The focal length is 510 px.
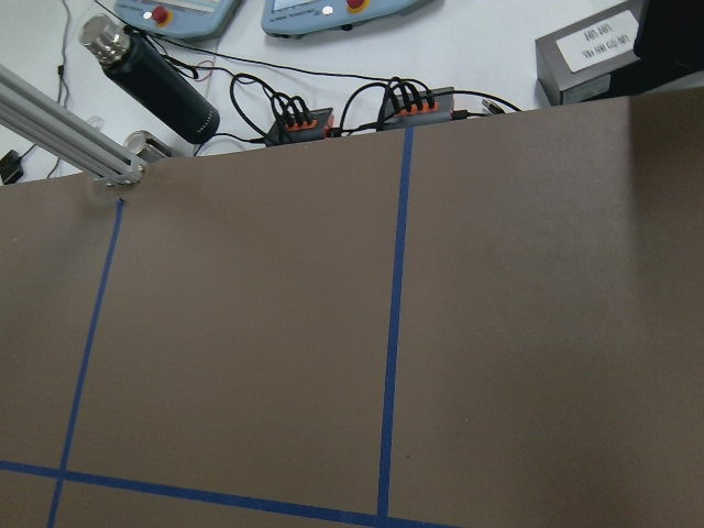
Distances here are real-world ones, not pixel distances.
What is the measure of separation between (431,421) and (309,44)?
24.06 inches

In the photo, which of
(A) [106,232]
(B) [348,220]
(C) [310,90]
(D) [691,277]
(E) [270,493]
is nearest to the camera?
(D) [691,277]

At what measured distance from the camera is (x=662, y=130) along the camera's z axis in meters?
0.470

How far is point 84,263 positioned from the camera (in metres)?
0.692

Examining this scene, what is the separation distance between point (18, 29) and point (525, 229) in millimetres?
1200

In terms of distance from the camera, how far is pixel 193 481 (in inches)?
20.74

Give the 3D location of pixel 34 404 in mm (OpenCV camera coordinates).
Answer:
(-403, 180, 641)

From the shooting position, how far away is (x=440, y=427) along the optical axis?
45.6 cm

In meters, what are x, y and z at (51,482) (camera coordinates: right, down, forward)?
(-0.353, 0.258, 0.593)

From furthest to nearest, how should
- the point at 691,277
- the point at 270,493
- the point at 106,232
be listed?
the point at 106,232
the point at 270,493
the point at 691,277

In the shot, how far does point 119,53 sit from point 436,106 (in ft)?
1.362

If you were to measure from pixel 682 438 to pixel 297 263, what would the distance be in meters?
0.387

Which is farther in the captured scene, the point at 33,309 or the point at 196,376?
the point at 33,309

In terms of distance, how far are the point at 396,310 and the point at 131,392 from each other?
331 mm

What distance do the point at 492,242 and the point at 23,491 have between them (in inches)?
24.23

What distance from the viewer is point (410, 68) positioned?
0.719m

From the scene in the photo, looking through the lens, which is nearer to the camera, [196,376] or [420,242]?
[420,242]

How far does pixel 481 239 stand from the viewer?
1.638 feet

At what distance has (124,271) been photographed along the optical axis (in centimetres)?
65.9

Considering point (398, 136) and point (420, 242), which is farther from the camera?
point (398, 136)

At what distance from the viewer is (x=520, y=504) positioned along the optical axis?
414 mm

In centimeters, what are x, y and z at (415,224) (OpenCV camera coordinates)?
(6.6, -3.9, 53.1)

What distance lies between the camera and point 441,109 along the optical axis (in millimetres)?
639
